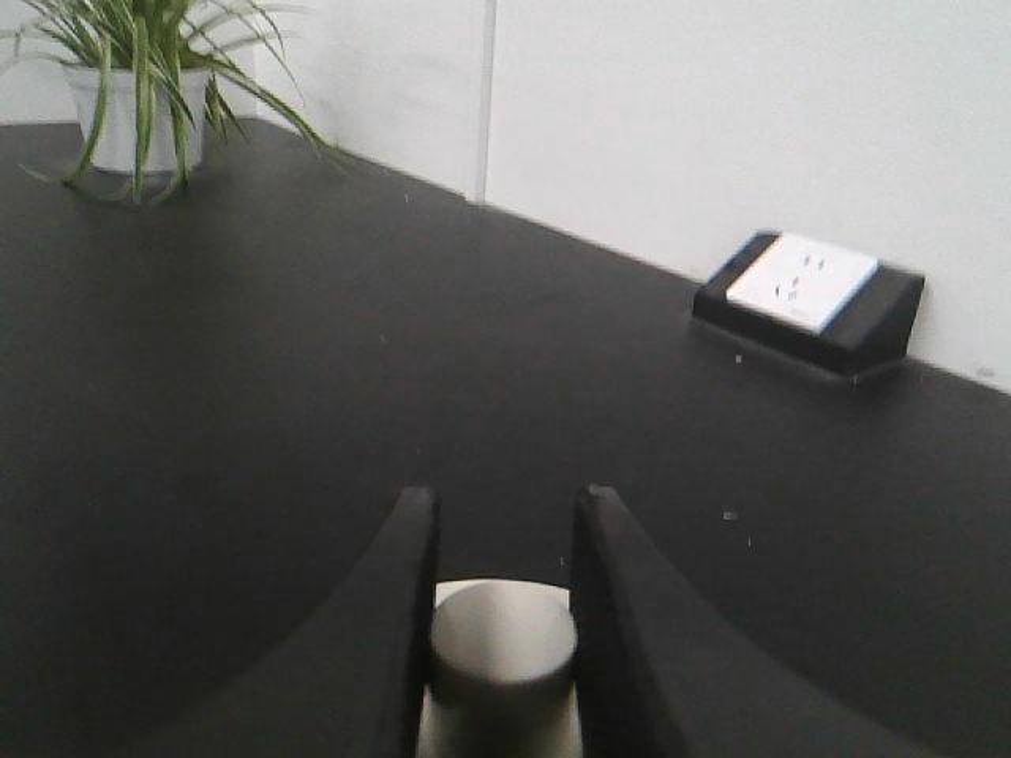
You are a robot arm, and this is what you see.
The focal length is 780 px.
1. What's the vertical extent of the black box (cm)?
6.1 centimeters
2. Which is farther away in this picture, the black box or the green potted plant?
The green potted plant
